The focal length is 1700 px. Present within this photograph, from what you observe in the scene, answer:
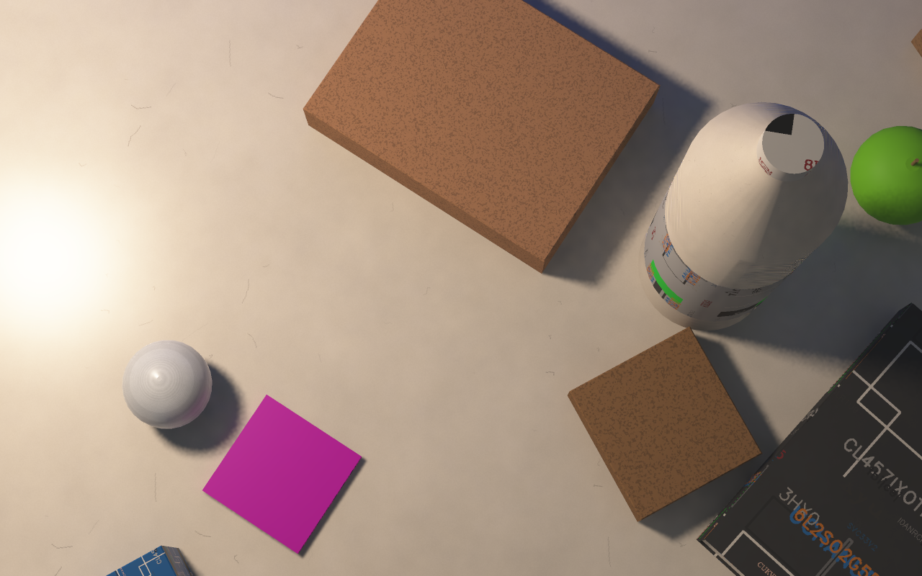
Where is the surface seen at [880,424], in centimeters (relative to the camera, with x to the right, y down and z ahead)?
(26.6, 8.6, 107.4)

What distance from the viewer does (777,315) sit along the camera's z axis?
1120mm

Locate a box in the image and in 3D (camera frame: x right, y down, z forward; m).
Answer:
(663, 423), at (0.130, 0.087, 1.083)

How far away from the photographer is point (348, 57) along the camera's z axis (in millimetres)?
1109

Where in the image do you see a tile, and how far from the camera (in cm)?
[282,474], 109.7 cm

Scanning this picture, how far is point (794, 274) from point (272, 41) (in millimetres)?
386

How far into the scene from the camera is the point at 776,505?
3.494 ft

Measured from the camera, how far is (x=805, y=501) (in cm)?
106.5

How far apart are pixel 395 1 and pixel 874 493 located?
17.41 inches

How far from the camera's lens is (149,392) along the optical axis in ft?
3.47

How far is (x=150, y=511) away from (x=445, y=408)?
0.665 ft

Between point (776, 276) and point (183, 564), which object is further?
point (183, 564)

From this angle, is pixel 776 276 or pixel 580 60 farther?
pixel 580 60

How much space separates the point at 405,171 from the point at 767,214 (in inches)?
12.06

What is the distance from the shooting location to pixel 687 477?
42.40 inches

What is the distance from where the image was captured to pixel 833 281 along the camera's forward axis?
1124 millimetres

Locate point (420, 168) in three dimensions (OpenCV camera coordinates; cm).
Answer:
(-2.6, -7.7, 109.6)

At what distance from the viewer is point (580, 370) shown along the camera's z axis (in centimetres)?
111.4

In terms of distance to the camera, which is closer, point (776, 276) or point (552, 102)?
point (776, 276)
